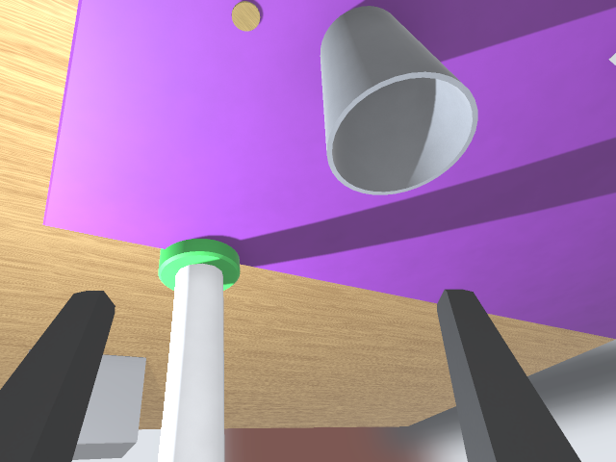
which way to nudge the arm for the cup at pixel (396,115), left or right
right
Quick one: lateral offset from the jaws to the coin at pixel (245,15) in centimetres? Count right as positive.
-2.9
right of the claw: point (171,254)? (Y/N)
N
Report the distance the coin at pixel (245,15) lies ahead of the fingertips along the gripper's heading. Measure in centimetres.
20.9
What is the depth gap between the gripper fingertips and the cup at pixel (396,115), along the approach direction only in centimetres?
18.1
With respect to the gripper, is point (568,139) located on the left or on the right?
right
